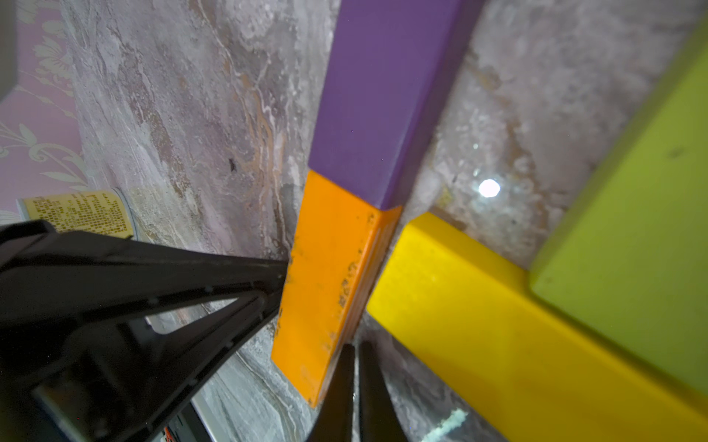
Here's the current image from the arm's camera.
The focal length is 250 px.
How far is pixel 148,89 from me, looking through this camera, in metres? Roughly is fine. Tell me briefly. About 0.17 m from the camera.
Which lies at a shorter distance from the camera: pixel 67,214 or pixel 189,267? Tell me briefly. Pixel 189,267, I think.
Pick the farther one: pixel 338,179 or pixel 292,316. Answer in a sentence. The farther one is pixel 292,316.
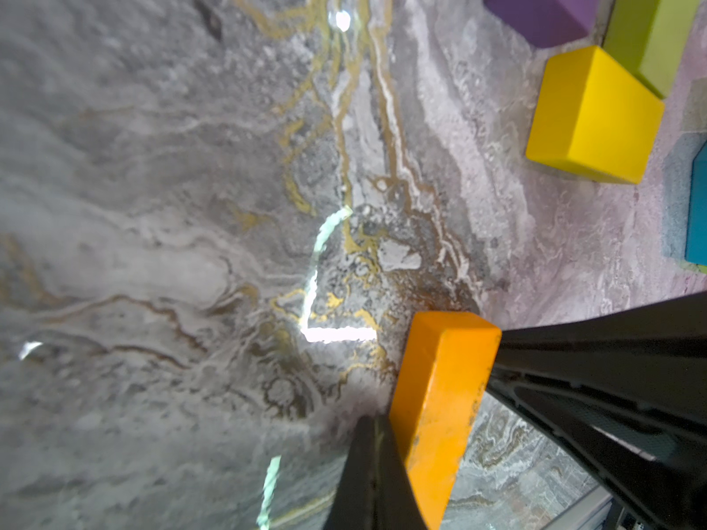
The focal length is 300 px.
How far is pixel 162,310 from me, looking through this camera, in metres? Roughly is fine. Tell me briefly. About 0.06 m from the camera.
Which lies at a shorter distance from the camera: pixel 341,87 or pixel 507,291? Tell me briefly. Pixel 341,87, I think.
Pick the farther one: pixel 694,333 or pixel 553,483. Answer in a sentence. The farther one is pixel 553,483.
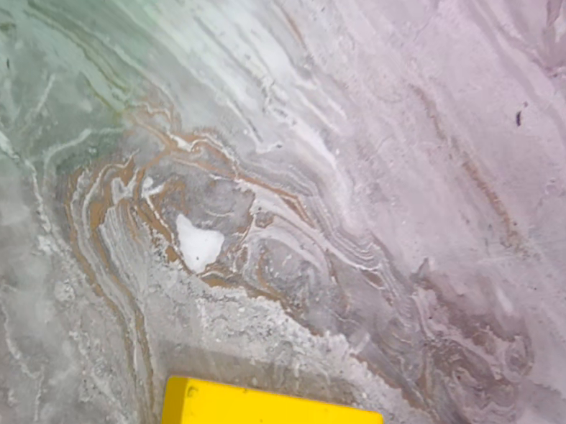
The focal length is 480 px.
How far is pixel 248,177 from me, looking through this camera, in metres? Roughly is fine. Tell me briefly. About 0.20 m from the camera.
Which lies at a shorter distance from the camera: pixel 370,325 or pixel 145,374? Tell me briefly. Pixel 145,374, I think.
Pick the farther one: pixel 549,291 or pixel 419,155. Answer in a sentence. The farther one is pixel 549,291.
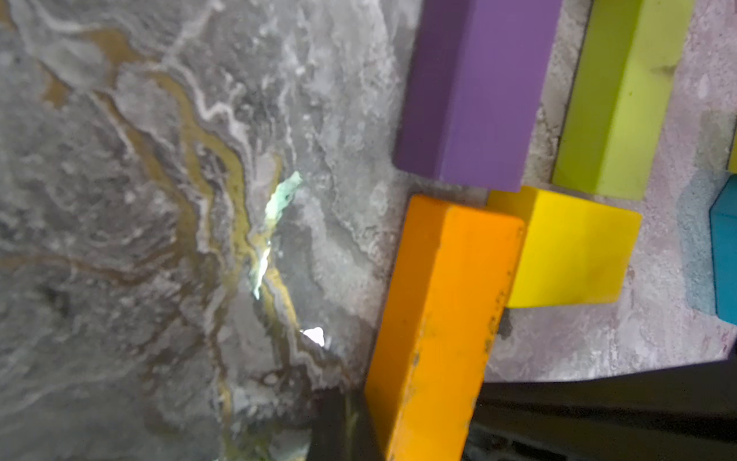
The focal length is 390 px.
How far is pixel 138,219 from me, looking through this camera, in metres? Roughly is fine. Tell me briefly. About 0.06 m from the camera.
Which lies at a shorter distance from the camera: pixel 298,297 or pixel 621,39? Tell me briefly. Pixel 298,297, I think.
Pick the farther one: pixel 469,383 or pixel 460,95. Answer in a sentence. The farther one is pixel 469,383.
